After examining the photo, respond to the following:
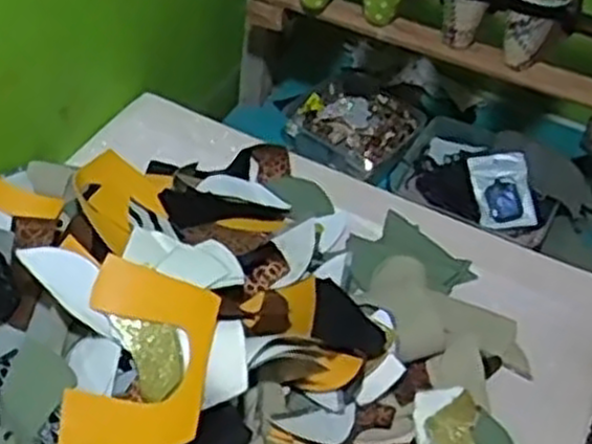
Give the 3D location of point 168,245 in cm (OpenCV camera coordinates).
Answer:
(-11.7, 2.1, 75.4)

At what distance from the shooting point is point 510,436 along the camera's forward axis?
78.1 cm

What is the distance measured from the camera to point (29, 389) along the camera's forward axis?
67.1 centimetres

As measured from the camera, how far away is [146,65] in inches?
39.87

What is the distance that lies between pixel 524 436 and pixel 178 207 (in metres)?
0.381

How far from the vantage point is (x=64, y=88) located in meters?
0.871

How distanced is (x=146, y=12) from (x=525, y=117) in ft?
2.160

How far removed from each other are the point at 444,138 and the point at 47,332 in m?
0.682

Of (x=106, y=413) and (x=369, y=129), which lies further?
(x=369, y=129)

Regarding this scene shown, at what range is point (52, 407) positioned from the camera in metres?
0.671

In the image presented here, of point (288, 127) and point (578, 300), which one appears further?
point (288, 127)

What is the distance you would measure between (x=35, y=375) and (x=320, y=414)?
25.2 centimetres

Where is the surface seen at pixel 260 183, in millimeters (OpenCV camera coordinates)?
(-40, -43, 918)

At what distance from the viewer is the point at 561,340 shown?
0.865 m

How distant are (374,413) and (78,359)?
0.271 meters

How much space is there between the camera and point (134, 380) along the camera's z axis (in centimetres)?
67.4

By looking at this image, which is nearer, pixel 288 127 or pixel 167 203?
pixel 167 203

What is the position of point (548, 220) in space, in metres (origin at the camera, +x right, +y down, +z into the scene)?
(0.314, -0.004, 1.081)

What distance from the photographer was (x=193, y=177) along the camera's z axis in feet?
2.957

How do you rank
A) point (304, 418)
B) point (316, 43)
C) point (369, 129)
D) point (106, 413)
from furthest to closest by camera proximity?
1. point (316, 43)
2. point (369, 129)
3. point (304, 418)
4. point (106, 413)

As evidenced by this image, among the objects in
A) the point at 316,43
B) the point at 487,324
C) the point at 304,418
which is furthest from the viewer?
the point at 316,43

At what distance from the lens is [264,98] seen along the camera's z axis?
1.274 m

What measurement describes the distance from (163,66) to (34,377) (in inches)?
20.05
